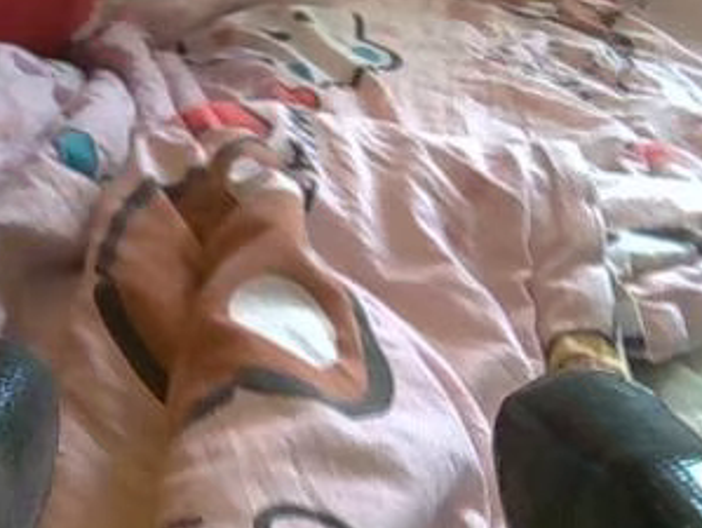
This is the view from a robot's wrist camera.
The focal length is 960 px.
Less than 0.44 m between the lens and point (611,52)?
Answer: no
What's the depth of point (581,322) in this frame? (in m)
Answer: 0.487
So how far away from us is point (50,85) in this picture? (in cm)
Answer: 53.3
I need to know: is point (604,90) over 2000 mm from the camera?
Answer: no
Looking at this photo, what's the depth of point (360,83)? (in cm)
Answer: 79.8
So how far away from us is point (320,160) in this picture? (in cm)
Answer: 49.4
